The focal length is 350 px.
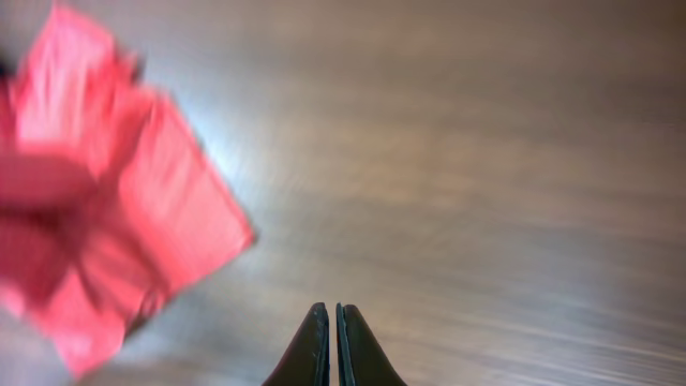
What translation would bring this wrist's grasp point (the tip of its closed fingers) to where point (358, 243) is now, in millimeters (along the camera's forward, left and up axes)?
(329, -23, -28)

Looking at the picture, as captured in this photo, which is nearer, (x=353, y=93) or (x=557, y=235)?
(x=557, y=235)

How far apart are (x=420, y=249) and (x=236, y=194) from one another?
9.56 inches

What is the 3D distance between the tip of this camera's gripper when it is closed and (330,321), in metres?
0.34

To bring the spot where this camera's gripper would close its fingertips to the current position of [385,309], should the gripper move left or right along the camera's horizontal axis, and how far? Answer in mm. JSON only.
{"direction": "right", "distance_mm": 54}

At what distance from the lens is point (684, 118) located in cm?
40.5

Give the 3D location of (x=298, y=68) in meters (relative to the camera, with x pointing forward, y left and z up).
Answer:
(0.472, 0.056, 0.169)

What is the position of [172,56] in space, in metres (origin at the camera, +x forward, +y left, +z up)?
(0.499, 0.242, 0.196)

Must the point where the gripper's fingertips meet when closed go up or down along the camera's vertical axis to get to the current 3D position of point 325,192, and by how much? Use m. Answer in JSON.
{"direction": "up", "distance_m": 0.034}

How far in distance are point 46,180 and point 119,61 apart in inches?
7.82

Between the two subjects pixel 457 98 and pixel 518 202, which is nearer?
pixel 518 202

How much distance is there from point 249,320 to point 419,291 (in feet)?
0.69

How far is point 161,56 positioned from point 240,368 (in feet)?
1.45

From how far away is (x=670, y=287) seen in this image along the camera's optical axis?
1.237ft

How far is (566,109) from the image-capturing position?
42.2 centimetres

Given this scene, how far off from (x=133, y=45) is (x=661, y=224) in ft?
2.38

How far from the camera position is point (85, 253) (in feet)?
1.50

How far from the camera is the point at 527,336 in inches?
15.15

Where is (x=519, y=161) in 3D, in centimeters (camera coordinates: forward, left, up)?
(41.8, -21.7, 3.7)

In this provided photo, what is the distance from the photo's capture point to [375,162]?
17.25 inches

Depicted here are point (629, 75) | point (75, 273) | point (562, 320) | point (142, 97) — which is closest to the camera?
point (562, 320)

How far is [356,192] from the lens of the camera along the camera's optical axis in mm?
434

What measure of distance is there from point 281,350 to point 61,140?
43.1 cm

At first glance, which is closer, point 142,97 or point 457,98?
point 457,98

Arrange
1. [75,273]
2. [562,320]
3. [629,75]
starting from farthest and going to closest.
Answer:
1. [75,273]
2. [629,75]
3. [562,320]

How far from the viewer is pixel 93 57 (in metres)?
0.51

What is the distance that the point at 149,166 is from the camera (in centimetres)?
47.4
